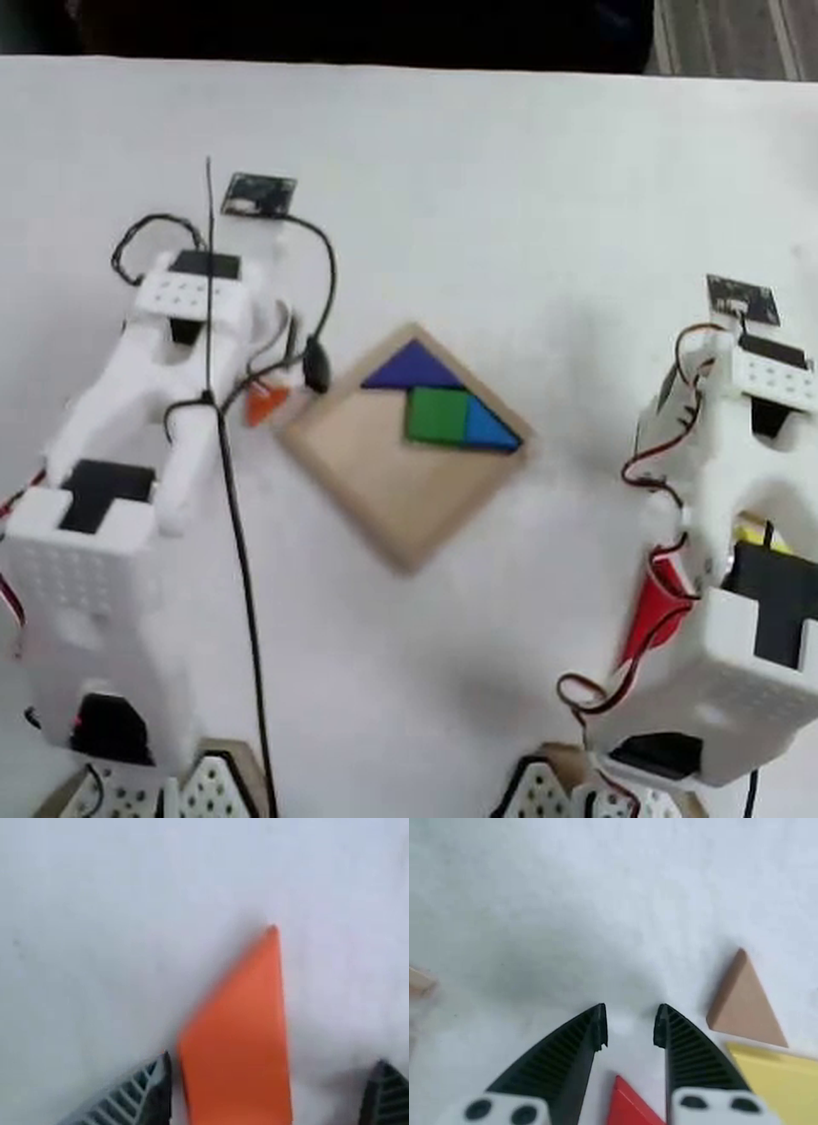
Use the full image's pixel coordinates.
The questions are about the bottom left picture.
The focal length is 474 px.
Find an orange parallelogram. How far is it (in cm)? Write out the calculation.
Pixel: (239, 1071)
Endpoints: (182, 1073), (289, 1064)
Size in pixels = sqrt((289 - 182)^2 + (1073 - 1064)^2) = 107 px
Physical size ≈ 2.5 cm
Distance from the camera = focal length * physical size / size in pixels = 474 * 2.5 / 107 = 11.1 cm
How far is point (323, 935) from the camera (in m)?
0.107
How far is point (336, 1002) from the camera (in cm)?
11.2
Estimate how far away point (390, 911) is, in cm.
10.5
